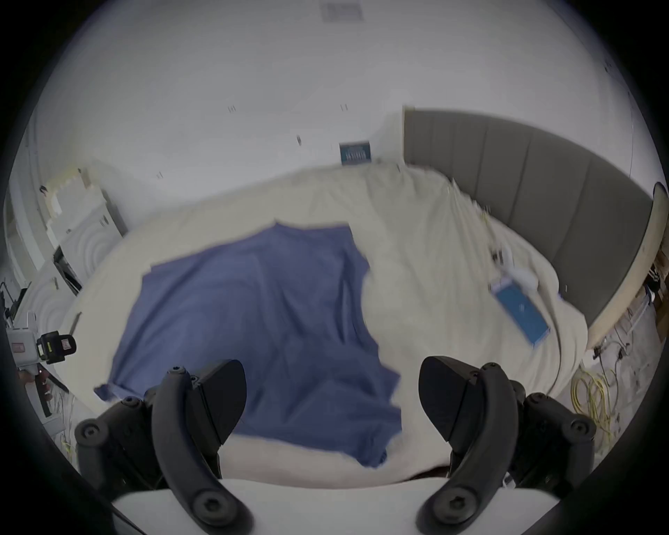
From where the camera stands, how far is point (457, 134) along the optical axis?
484 mm

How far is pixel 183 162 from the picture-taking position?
2.901 feet

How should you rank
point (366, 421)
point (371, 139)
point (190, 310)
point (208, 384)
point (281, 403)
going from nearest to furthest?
point (208, 384), point (366, 421), point (281, 403), point (190, 310), point (371, 139)

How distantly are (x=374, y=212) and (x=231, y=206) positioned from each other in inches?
23.99

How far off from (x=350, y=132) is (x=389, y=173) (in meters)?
0.44

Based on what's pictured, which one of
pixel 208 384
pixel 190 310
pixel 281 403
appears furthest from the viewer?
pixel 190 310

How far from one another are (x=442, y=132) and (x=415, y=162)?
0.27 meters

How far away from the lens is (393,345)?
0.893 feet

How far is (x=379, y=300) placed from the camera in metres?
0.33

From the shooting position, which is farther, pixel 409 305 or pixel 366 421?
pixel 409 305

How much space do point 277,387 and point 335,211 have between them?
472mm

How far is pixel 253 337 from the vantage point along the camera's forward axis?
30.5cm

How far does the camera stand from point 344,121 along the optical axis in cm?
91.1

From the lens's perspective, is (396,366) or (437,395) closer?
(437,395)

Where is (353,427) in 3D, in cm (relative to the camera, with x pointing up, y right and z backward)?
(-19.8, 2.4, -19.4)

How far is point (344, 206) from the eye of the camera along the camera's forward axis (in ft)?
1.90

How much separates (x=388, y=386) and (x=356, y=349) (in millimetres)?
71

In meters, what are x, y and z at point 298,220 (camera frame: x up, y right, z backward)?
(0.138, -0.104, -0.555)

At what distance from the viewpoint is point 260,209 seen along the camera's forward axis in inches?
25.96

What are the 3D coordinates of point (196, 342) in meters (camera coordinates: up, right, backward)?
(-0.141, -0.263, -0.299)

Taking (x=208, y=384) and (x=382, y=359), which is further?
(x=382, y=359)

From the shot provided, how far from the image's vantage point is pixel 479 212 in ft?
1.45

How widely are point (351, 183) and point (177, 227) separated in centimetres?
79.6
